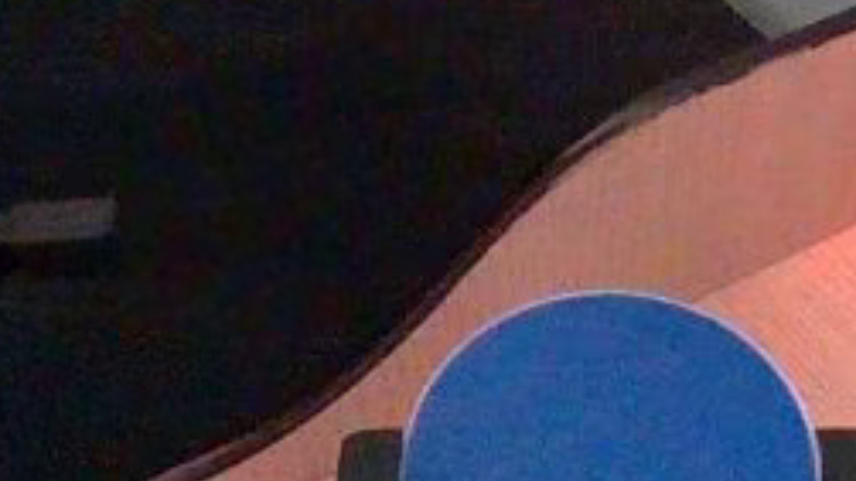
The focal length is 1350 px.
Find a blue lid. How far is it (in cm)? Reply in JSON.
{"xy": [612, 465], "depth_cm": 15.0}
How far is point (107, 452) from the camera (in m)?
0.338
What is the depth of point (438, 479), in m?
0.149
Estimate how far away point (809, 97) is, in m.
0.247
